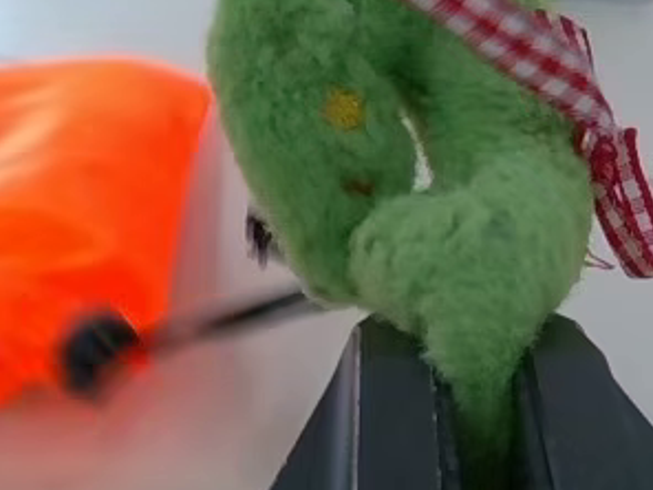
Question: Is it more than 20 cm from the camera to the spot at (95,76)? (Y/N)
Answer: Y

